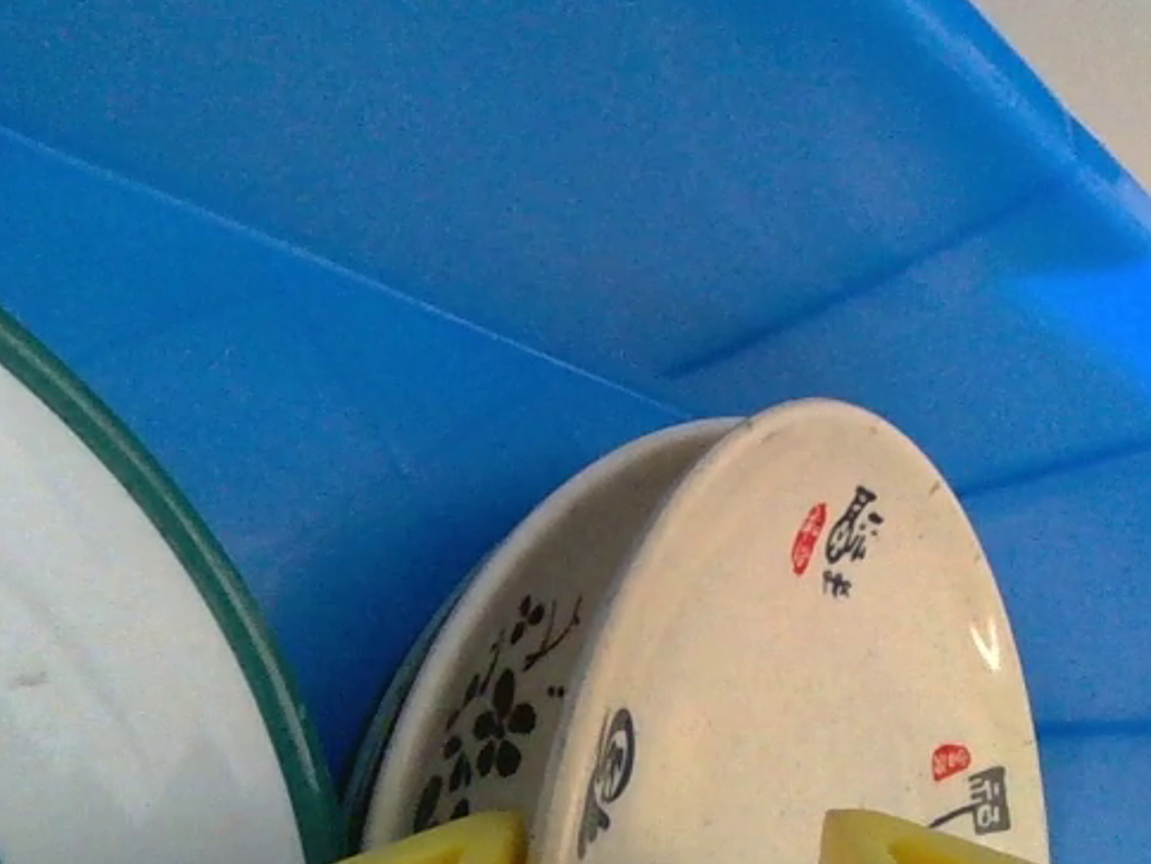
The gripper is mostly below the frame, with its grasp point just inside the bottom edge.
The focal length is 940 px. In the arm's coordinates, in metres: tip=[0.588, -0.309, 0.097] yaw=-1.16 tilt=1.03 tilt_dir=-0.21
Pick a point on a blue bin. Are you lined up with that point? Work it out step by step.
Blue bin: pixel (612, 179)
Going straight down, the gripper lands at: (572, 855)
Gap right in the image: about -0.001 m
Gap up in the image: about 0.086 m
Image right, in the arm's axes = (cos(yaw), sin(yaw)) = (cos(-1.16), sin(-1.16)) = (0.399, -0.917)
Image up, in the arm's axes = (-sin(yaw), cos(yaw)) = (0.917, 0.399)
Move = gap right * image right + gap up * image up = -0.001 * (0.399, -0.917) + 0.086 * (0.917, 0.399) = (0.078, 0.035) m
Target = tip + move = (0.588, -0.309) + (0.078, 0.035) = (0.666, -0.274) m
Distance to move = sqrt(0.078^2 + 0.035^2) = 0.085 m
Lined up (within 0.02 m)? 0.085 >= 0.02, so no
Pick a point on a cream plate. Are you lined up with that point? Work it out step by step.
Cream plate: pixel (850, 655)
Going straight down, the gripper lands at: (572, 855)
Gap right in the image: about 0.058 m
Gap up in the image: about 0.029 m
Image right, in the arm's axes = (cos(yaw), sin(yaw)) = (cos(-1.16), sin(-1.16)) = (0.399, -0.917)
Image up, in the arm's axes = (-sin(yaw), cos(yaw)) = (0.917, 0.399)
Move = gap right * image right + gap up * image up = 0.058 * (0.399, -0.917) + 0.029 * (0.917, 0.399) = (0.050, -0.042) m
Target = tip + move = (0.588, -0.309) + (0.050, -0.042) = (0.638, -0.351) m
Distance to move = sqrt(0.050^2 + (-0.042)^2) = 0.065 m
Lined up (within 0.02 m)? 0.065 >= 0.02, so no
